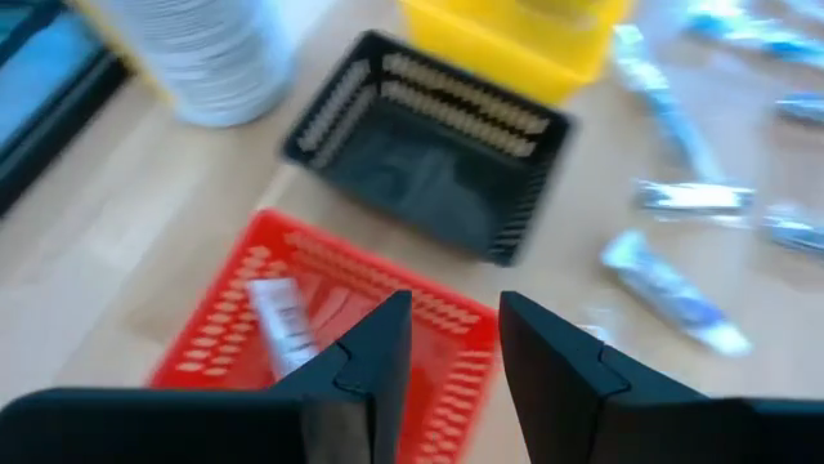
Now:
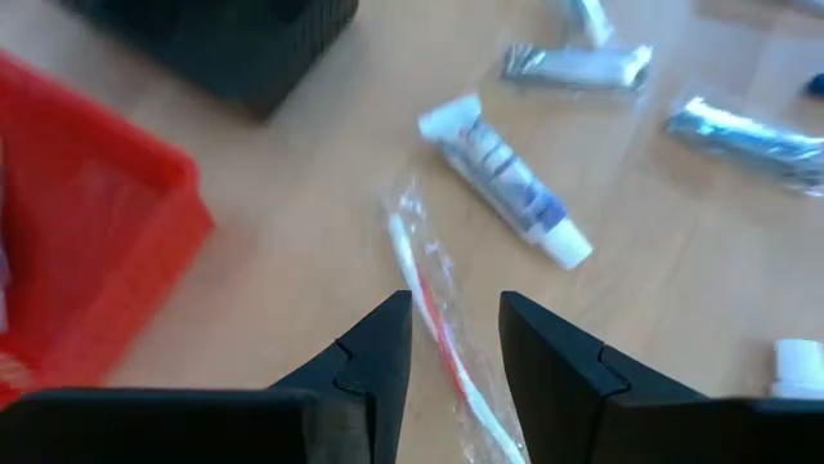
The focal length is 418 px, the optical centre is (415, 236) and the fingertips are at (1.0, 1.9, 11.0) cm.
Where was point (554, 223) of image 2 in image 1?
[716, 325]
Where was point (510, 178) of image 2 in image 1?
[679, 293]
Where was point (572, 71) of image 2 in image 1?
[693, 201]
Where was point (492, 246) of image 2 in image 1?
[664, 342]
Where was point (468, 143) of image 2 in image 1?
[643, 270]
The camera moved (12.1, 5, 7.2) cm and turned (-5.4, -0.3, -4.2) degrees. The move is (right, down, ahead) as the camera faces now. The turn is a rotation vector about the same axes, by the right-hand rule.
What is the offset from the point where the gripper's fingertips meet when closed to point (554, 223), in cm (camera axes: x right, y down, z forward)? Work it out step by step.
In image 1: (716, 325)
Lens distortion: small
With the camera's turn undone = (716, 325) rotated by (5.4, 0.3, 4.2) degrees = (708, 306)
Parallax in x = 708 − 554 = 154 px
Pixels from centre = 708 − 415 = 293 px
Depth = (focal length × move right − pixels from centre × move ahead) ÷ parallax = (418 × 12.1 − 293 × 7.2) ÷ 154 = (5057.8 − 2109.6) ÷ 154 = 2948.2 ÷ 154 = 19.1 cm
Right of the camera = (x − centre x) × depth ÷ focal length = (554 − 415) × 19.1 ÷ 418 = 6.4 cm
Down from the camera = (y − centre y) × depth ÷ focal length = (223 − 236) × 19.1 ÷ 418 = -0.6 cm
Offset = (right, down, depth) − fingertips = (6.4, -0.6, 19.1) − (1.0, 1.9, 11.0) = (5.4, -2.5, 8.1) cm
Is that point where the fingertips would close? no
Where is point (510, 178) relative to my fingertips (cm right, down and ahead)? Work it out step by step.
In image 1: (679, 293)
Lens distortion: small
With the camera's turn undone = (679, 293) rotated by (5.4, 0.3, 4.2) degrees = (676, 272)
Parallax in x = 676 − 510 = 166 px
Pixels from centre = 676 − 415 = 261 px
Depth = (focal length × move right − pixels from centre × move ahead) ÷ parallax = (418 × 12.1 − 261 × 7.2) ÷ 166 = (5057.8 − 1879.2) ÷ 166 = 3178.6 ÷ 166 = 19.1 cm
Right of the camera = (x − centre x) × depth ÷ focal length = (510 − 415) × 19.1 ÷ 418 = 4.3 cm
Down from the camera = (y − centre y) × depth ÷ focal length = (178 − 236) × 19.1 ÷ 418 = -2.7 cm
Offset = (right, down, depth) − fingertips = (4.3, -2.7, 19.1) − (1.0, 1.9, 11.0) = (3.3, -4.6, 8.1) cm
Is that point where the fingertips would close? no
